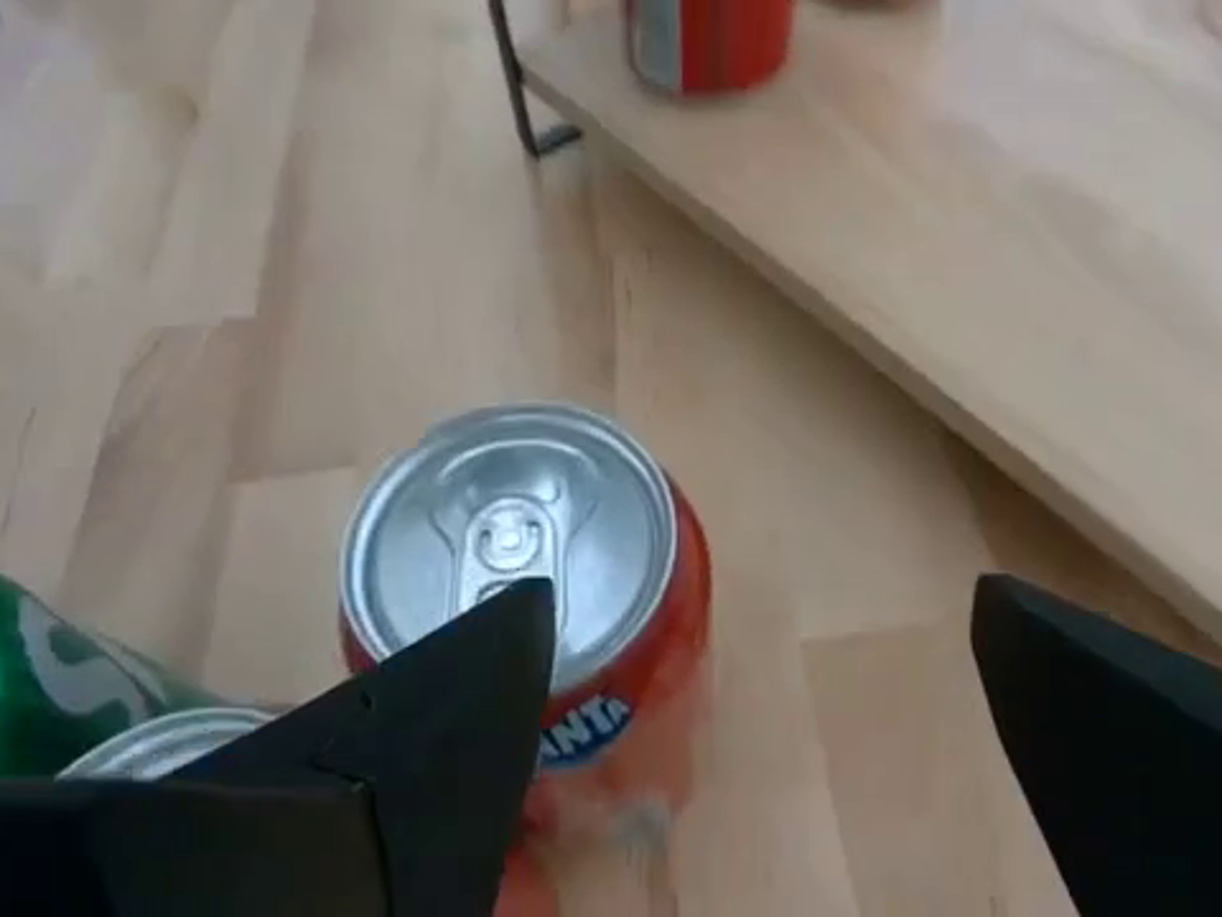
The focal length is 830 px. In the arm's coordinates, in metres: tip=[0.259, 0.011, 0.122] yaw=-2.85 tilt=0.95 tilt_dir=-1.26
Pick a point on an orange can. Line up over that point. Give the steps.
Orange can: pixel (604, 556)
Where the gripper would land: (758, 814)
Error right in the picture ≈ -0.027 m
Error up in the picture ≈ 0.015 m
Picture right, in the arm's axes = (cos(yaw), sin(yaw)) = (cos(-2.85), sin(-2.85)) = (-0.958, -0.287)
Picture up, in the arm's axes = (-sin(yaw), cos(yaw)) = (0.287, -0.958)
Move = error right * picture right + error up * picture up = -0.027 * (-0.958, -0.287) + 0.015 * (0.287, -0.958) = (0.030, -0.007) m
Target = tip + move = (0.259, 0.011) + (0.030, -0.007) = (0.289, 0.004) m
Length of the move = sqrt(0.030^2 + (-0.007)^2) = 0.031 m
Already lined up (within 0.02 m)? 0.031 >= 0.02, so no
